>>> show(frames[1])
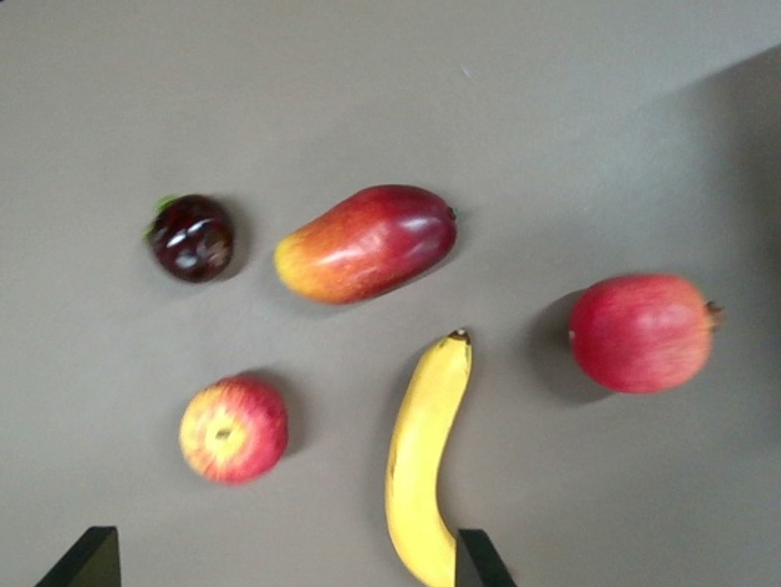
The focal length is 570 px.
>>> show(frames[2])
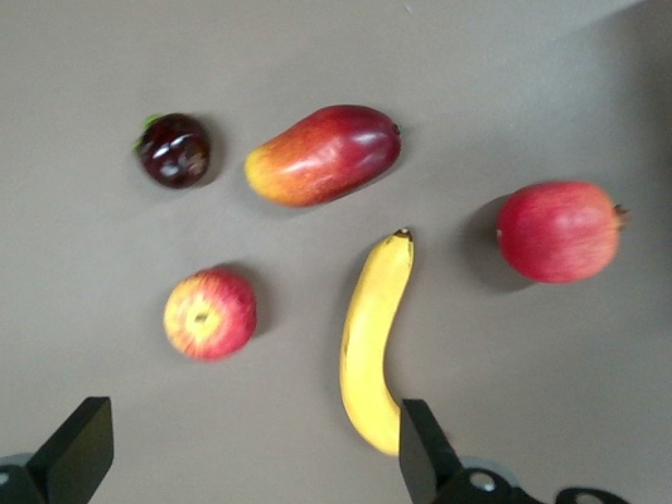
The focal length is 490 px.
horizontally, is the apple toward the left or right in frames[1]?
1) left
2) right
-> 1) left
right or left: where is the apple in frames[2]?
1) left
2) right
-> 1) left
